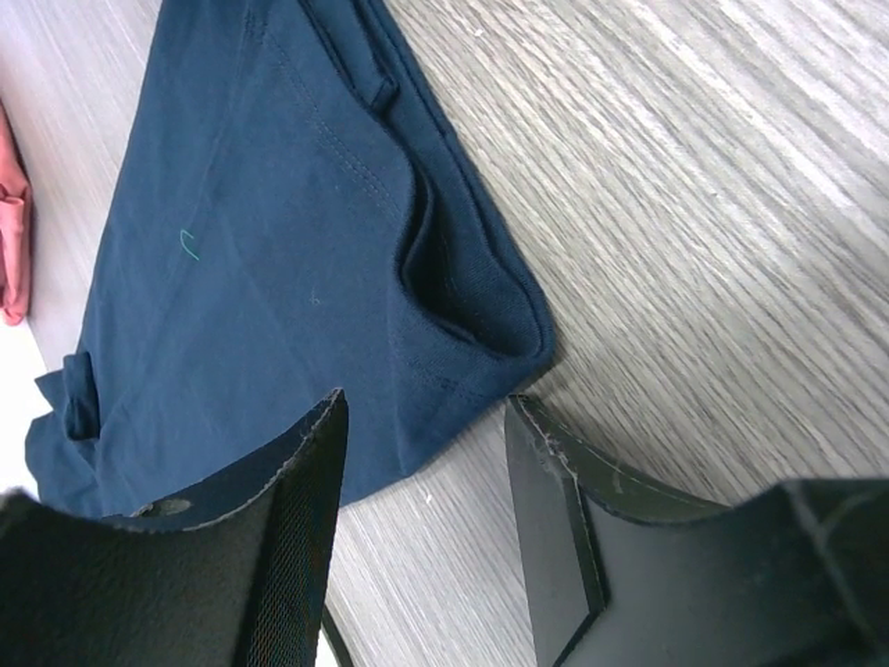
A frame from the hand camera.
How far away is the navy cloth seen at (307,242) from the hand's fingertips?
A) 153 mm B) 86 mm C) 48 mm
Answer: B)
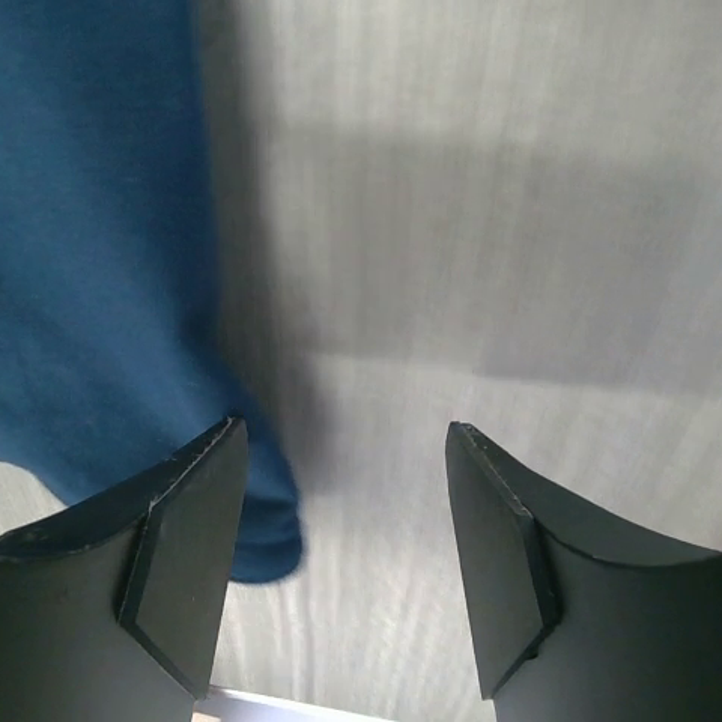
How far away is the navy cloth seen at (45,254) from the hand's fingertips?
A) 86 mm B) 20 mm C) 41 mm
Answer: A)
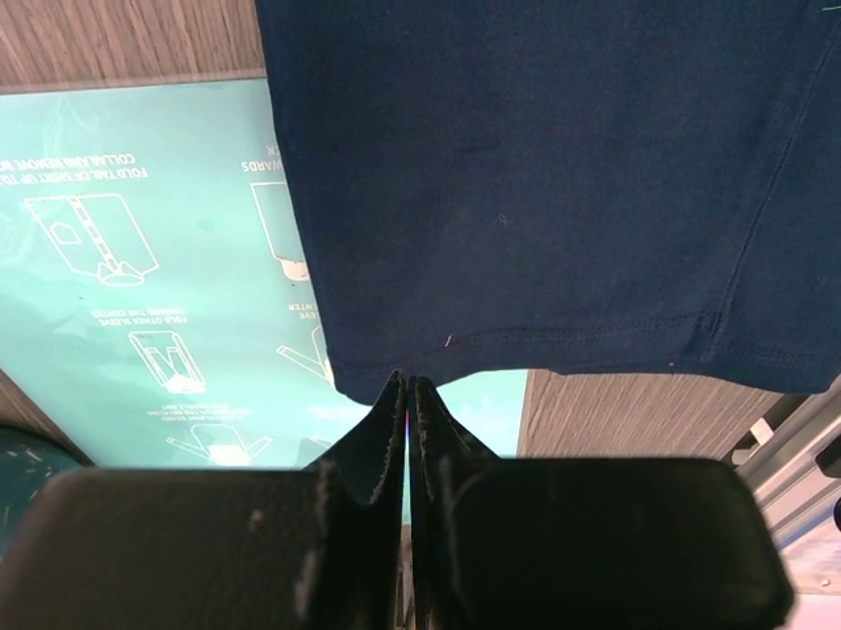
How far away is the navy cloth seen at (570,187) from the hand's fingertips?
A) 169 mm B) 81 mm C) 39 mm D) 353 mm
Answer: B)
